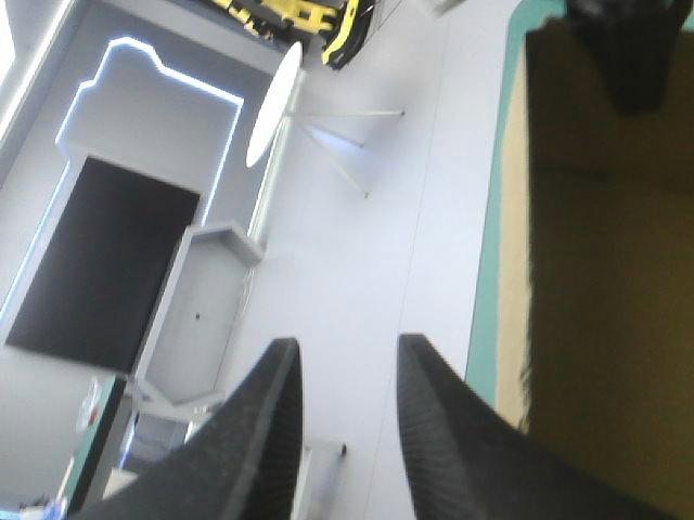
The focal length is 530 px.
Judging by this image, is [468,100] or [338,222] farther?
[338,222]

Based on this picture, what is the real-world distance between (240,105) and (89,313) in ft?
9.273

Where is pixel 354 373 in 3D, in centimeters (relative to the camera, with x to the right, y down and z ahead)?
(6.1, 73.5, 280.4)

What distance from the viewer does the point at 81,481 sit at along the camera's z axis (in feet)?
6.886

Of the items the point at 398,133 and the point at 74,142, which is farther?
the point at 74,142

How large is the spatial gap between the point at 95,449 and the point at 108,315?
3413 millimetres

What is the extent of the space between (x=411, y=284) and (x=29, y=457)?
4109 millimetres

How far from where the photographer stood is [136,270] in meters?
5.472

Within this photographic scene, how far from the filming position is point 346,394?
2802 mm

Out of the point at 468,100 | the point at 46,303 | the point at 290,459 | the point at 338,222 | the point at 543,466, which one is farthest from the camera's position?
the point at 46,303

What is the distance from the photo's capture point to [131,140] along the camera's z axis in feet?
19.278

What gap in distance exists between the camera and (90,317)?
205.59 inches

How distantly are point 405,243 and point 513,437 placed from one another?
2667mm

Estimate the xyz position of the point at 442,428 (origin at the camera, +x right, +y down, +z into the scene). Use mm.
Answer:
(15, 29, 80)

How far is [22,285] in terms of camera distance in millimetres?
5195

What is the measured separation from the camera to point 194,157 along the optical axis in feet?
19.782

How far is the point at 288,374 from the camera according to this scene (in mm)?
99
